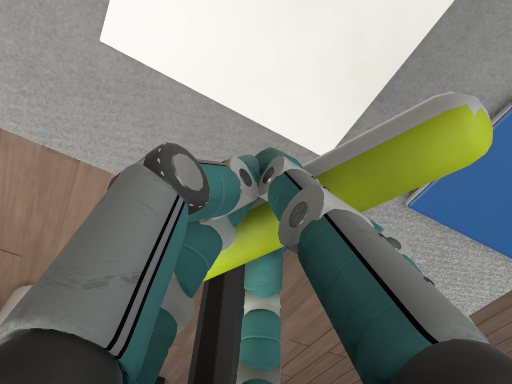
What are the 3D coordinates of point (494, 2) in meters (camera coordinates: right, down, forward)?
(0.223, -0.177, 0.318)

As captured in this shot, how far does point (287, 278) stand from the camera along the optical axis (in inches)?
68.13

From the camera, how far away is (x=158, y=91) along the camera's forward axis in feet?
1.233

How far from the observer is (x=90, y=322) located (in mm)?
44

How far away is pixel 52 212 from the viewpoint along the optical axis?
148.1 centimetres

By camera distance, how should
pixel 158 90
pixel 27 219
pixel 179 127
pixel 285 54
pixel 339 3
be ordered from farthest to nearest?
pixel 27 219 > pixel 179 127 > pixel 158 90 > pixel 285 54 > pixel 339 3

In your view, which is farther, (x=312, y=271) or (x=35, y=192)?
(x=35, y=192)

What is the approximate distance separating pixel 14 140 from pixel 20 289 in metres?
0.925

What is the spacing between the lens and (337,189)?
12.6 cm

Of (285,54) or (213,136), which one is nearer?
(285,54)

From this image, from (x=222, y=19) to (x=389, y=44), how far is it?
0.167 metres

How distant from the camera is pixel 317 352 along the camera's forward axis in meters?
2.179

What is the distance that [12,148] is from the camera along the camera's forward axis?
1.286 meters

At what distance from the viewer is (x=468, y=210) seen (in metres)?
0.455

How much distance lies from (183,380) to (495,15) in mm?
2721

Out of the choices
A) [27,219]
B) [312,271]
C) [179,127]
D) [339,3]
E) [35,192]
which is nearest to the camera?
[312,271]

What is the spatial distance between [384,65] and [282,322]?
185.0cm

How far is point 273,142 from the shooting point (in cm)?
41.3

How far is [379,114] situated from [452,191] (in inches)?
5.87

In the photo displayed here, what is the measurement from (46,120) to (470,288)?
26.83 inches

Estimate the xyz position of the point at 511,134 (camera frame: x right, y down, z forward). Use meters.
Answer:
(0.289, -0.065, 0.386)

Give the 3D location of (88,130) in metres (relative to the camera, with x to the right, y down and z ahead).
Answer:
(-0.200, -0.073, 0.406)
